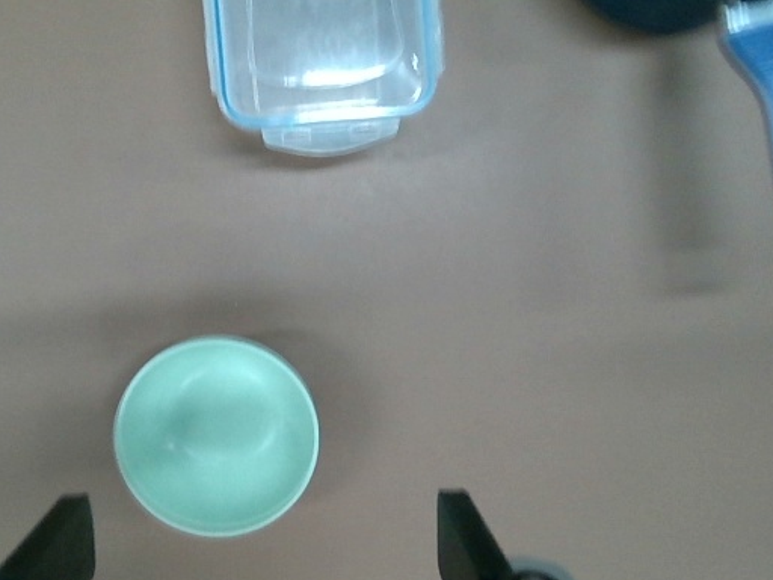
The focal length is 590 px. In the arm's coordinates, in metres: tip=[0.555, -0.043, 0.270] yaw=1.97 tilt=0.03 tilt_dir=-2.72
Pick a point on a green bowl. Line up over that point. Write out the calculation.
Green bowl: at (215, 432)
Where the gripper would land: (286, 339)
Gap right in the picture ≈ -0.054 m
Gap up in the picture ≈ -0.066 m
Picture right, in the arm's axes = (cos(yaw), sin(yaw)) = (cos(1.97), sin(1.97)) = (-0.389, 0.921)
Picture up, in the arm's axes = (-sin(yaw), cos(yaw)) = (-0.921, -0.389)
Move = gap right · picture right + gap up · picture up = -0.054 · (-0.389, 0.921) + (-0.066) · (-0.921, -0.389) = (0.082, -0.024) m
Target = tip + move = (0.555, -0.043) + (0.082, -0.024) = (0.637, -0.067) m
Length of the move = √(0.082² + (-0.024)²) = 0.085 m
Lined up already (within 0.02 m)? 0.085 ≥ 0.02, so no
